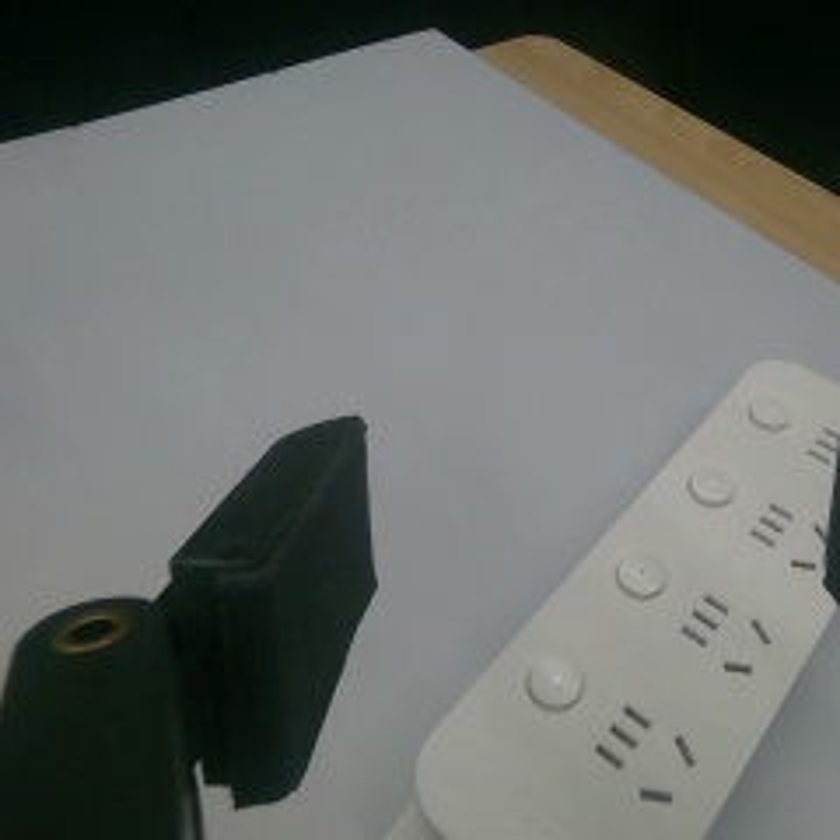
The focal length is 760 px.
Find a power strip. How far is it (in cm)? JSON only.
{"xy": [593, 743], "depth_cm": 19.3}
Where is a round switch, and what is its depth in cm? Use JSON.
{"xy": [558, 680], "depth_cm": 20.2}
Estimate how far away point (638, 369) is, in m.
0.33
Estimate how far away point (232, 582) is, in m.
0.06
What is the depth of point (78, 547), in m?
0.26
